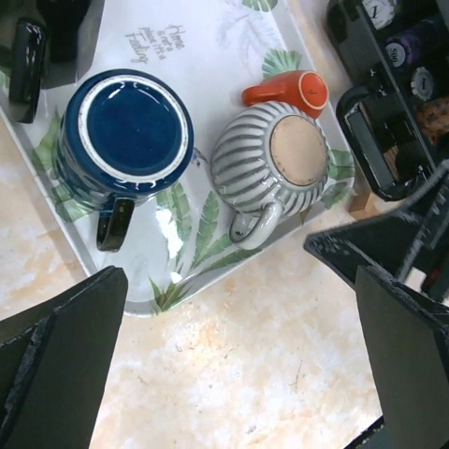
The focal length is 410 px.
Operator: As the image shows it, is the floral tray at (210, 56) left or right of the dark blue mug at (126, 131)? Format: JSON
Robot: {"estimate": "right"}
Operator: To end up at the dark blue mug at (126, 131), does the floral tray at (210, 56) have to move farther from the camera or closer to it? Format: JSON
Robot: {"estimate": "closer"}
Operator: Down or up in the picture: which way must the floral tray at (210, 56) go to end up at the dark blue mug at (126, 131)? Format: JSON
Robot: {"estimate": "down"}
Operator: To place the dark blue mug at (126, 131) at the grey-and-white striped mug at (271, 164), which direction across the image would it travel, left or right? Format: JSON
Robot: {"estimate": "right"}
